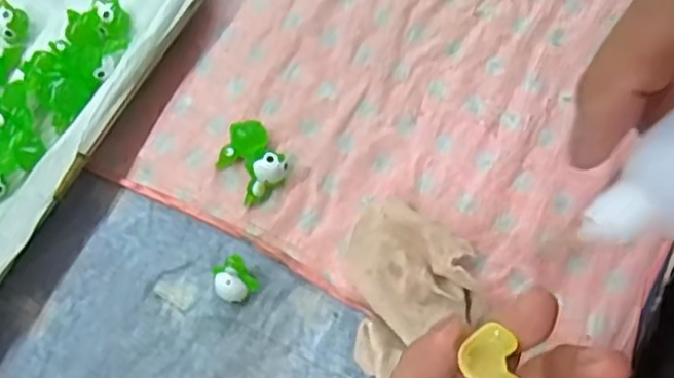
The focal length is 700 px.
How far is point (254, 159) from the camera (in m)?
0.300
